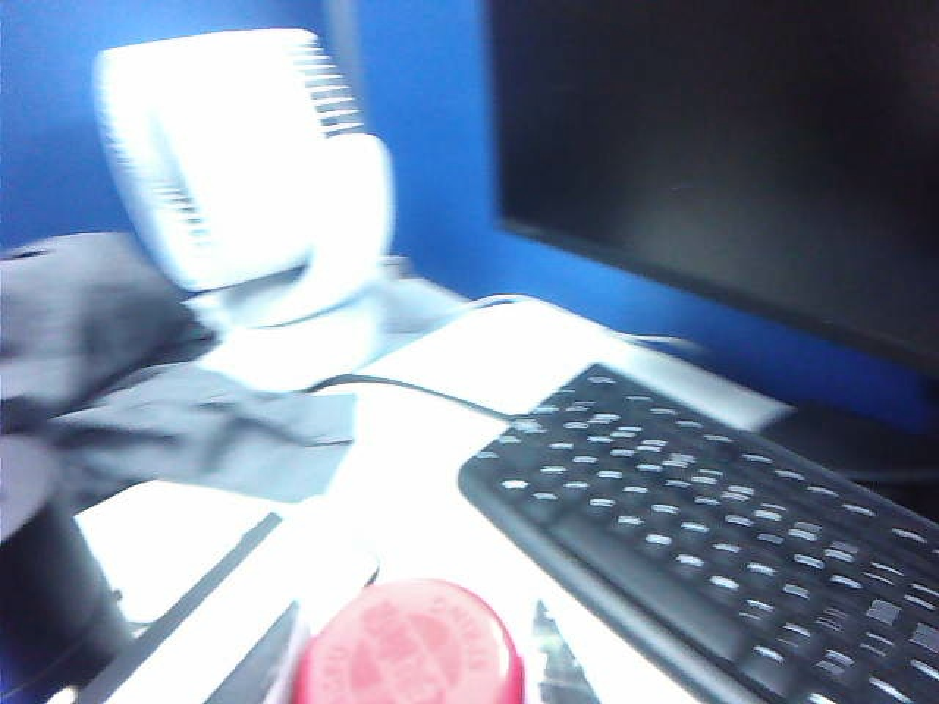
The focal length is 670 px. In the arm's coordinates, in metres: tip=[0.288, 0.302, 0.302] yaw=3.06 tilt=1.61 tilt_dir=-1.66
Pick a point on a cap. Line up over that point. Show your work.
Cap: pixel (407, 637)
Going straight down, the gripper lands at: (415, 609)
Error right in the picture: about 0.000 m
Error up in the picture: about -0.009 m
Picture right, in the arm's axes = (cos(yaw), sin(yaw)) = (cos(3.06), sin(3.06)) = (-0.997, 0.082)
Picture up, in the arm's axes = (-sin(yaw), cos(yaw)) = (-0.082, -0.997)
Move = error right * picture right + error up * picture up = 0.000 * (-0.997, 0.082) + (-0.009) * (-0.082, -0.997) = (0.001, 0.009) m
Target = tip + move = (0.288, 0.302) + (0.001, 0.009) = (0.289, 0.311) m
Length of the move = sqrt(0.001^2 + 0.009^2) = 0.009 m
Lined up before moving (within 0.02 m)? 0.009 < 0.02, so yes
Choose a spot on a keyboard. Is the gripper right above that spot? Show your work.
Keyboard: pixel (734, 528)
Going straight down, the gripper lands at: (415, 609)
Error right in the picture: about 0.135 m
Error up in the picture: about 0.204 m
Picture right, in the arm's axes = (cos(yaw), sin(yaw)) = (cos(3.06), sin(3.06)) = (-0.997, 0.082)
Picture up, in the arm's axes = (-sin(yaw), cos(yaw)) = (-0.082, -0.997)
Move = error right * picture right + error up * picture up = 0.135 * (-0.997, 0.082) + 0.204 * (-0.082, -0.997) = (-0.151, -0.192) m
Target = tip + move = (0.288, 0.302) + (-0.151, -0.192) = (0.137, 0.110) m
Length of the move = sqrt((-0.151)^2 + (-0.192)^2) = 0.244 m
Lined up (within 0.02 m)? 0.244 >= 0.02, so no
